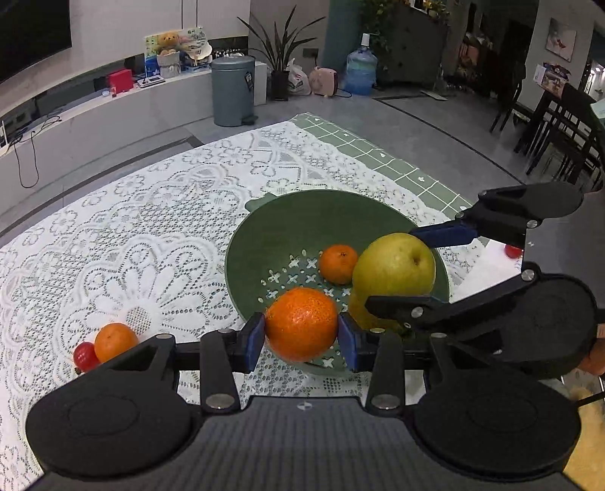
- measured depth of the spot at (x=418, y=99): 243.4 centimeters
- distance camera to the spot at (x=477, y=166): 156.2 centimeters
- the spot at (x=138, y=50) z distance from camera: 115.8 centimeters
